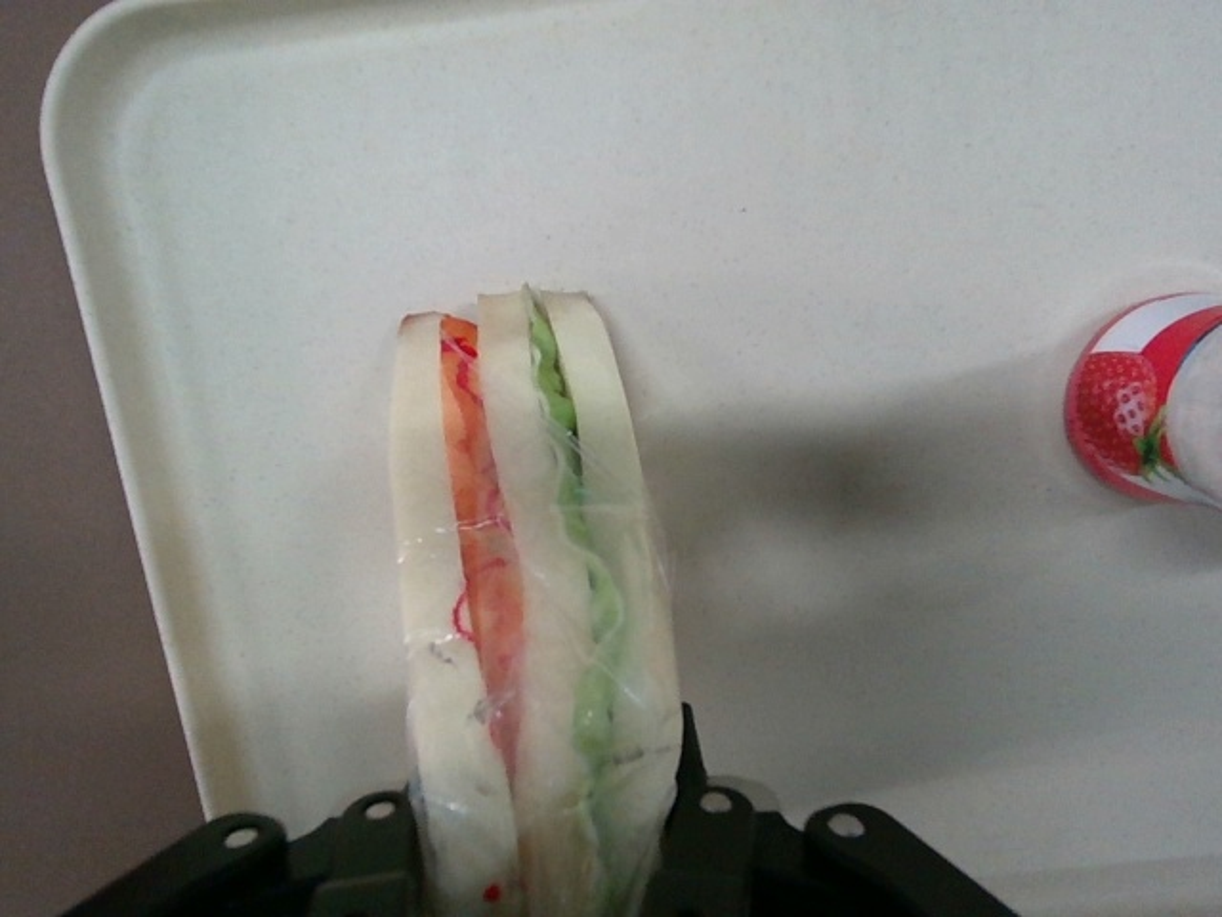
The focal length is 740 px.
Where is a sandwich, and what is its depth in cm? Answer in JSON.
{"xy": [545, 721], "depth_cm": 11.5}
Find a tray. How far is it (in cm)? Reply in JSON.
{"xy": [850, 224], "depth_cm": 17.5}
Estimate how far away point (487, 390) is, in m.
0.14
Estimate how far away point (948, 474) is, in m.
0.18
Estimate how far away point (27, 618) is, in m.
0.20
